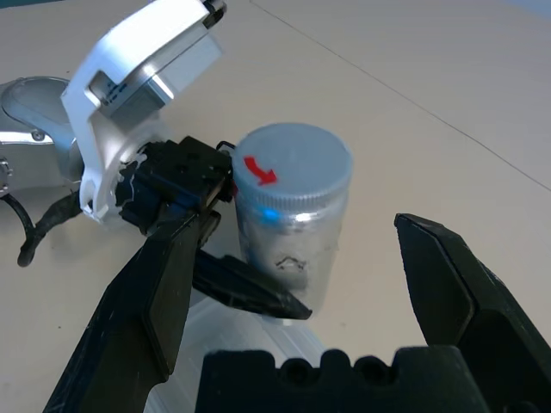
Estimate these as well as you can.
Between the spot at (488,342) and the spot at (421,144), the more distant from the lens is the spot at (421,144).
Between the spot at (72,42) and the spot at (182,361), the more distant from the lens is the spot at (72,42).
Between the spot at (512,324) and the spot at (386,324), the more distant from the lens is the spot at (386,324).
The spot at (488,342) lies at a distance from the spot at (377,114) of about 438 millimetres.
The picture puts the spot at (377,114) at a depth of 472 millimetres.
